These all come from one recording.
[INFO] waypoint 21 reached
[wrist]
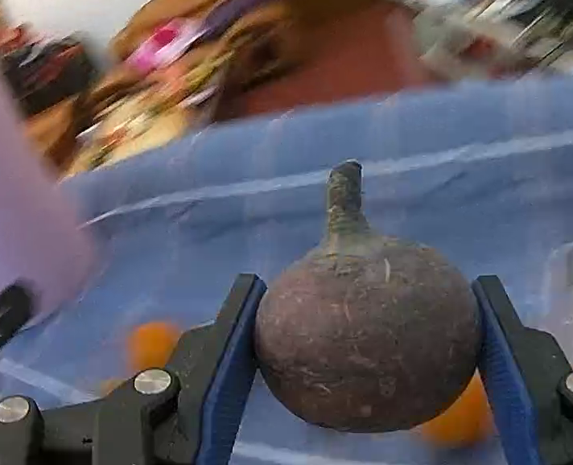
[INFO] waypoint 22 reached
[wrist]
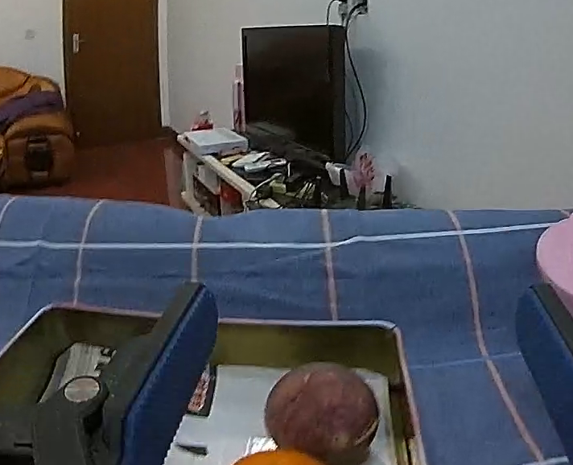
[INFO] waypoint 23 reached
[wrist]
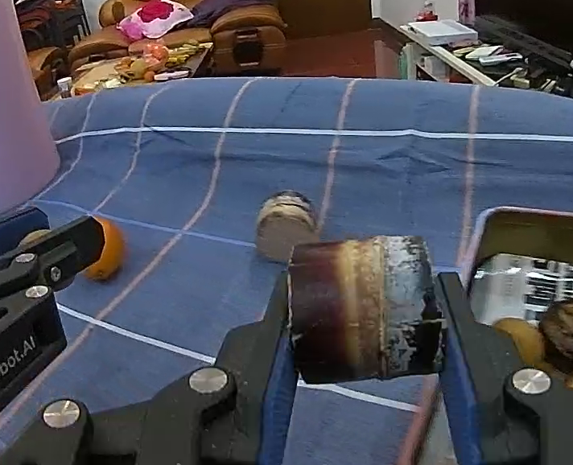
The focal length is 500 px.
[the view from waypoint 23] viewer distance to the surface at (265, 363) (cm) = 9
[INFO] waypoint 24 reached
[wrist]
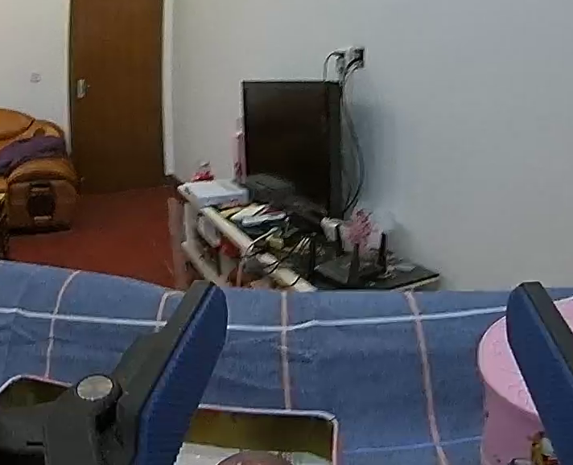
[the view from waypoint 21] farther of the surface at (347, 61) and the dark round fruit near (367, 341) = surface at (347, 61)
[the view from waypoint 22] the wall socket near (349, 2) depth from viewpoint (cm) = 156
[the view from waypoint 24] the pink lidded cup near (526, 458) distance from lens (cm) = 20
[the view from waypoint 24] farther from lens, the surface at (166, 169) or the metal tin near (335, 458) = surface at (166, 169)
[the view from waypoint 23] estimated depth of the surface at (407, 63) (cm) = 234
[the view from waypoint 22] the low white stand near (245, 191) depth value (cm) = 168
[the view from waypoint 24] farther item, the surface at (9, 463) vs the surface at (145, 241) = surface at (145, 241)
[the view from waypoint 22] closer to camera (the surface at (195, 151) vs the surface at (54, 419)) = surface at (54, 419)
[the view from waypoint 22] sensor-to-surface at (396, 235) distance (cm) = 33
